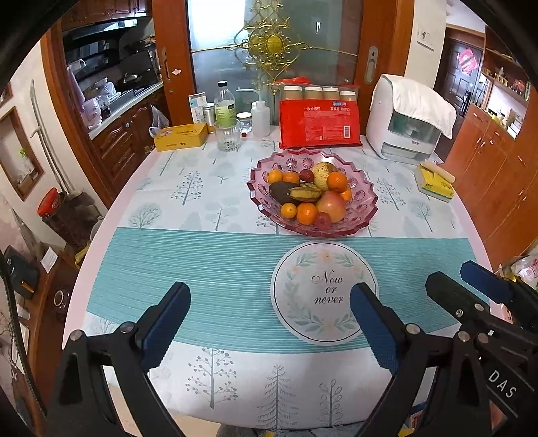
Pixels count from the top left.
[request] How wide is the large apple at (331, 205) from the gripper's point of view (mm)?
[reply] Roughly 60 mm
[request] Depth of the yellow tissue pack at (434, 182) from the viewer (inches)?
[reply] Roughly 18.9 in
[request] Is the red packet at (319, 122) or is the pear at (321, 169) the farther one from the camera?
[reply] The red packet
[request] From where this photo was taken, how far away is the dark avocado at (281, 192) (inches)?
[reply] Roughly 16.6 in
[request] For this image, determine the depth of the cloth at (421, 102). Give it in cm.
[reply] Roughly 41.2 cm
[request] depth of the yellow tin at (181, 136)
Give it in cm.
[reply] Roughly 61.2 cm
